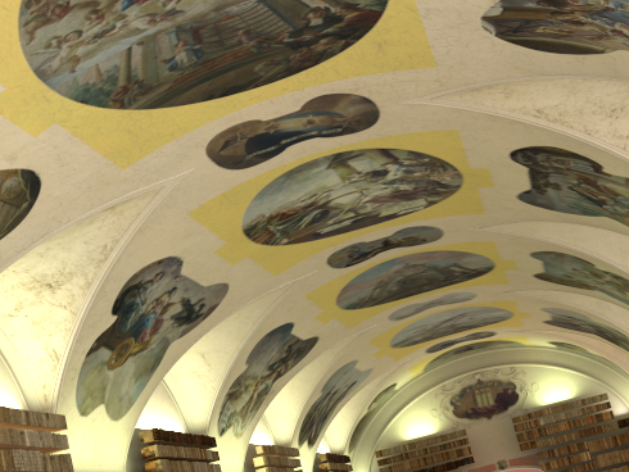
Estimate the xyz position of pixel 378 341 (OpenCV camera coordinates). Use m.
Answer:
(1.84, 3.08, 33.06)

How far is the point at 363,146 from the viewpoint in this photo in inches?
675

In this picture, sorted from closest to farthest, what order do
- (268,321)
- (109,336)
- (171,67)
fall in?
1. (171,67)
2. (109,336)
3. (268,321)

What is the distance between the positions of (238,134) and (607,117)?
16.5ft

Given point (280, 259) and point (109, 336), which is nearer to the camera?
point (109, 336)

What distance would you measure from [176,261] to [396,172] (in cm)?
386

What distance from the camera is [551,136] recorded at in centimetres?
1634

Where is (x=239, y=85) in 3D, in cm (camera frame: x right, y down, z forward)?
(-92, -183, 1395)

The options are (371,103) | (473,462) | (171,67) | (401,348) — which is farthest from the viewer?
(473,462)

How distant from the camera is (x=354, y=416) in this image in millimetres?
39972

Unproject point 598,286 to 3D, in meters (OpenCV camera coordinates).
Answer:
(6.59, 1.19, 26.74)

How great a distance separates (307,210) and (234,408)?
8620 mm

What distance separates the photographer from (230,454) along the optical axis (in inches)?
1079

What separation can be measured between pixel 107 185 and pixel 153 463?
8.08 metres

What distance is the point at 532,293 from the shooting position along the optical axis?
3048 centimetres

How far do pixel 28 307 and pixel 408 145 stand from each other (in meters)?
6.28

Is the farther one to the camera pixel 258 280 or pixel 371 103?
pixel 258 280

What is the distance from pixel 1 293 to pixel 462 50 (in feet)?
25.5

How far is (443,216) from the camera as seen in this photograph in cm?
2178

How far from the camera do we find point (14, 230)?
14270 millimetres

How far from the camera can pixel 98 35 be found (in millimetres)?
11708

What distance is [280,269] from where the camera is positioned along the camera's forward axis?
2215 centimetres

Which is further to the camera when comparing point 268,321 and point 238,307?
point 268,321
